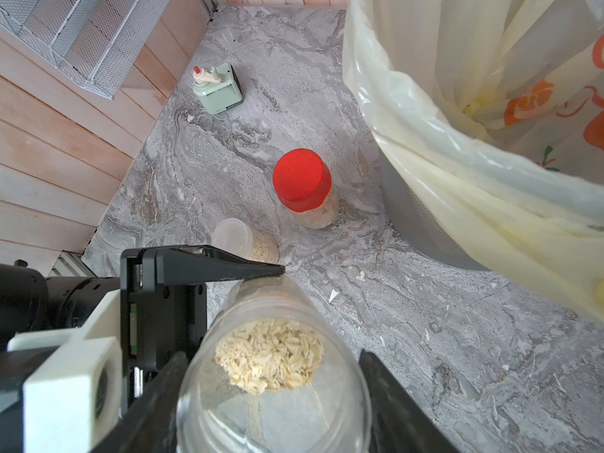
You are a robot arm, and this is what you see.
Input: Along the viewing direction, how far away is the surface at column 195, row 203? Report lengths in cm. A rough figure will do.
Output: 50 cm
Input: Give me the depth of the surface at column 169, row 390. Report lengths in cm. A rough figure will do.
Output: 7 cm
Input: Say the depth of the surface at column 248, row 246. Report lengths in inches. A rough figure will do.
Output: 13 in
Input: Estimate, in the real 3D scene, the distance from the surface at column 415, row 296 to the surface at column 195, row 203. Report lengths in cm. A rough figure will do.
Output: 42 cm
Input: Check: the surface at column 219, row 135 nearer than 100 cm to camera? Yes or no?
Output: Yes
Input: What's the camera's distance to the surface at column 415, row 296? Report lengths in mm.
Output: 363 mm
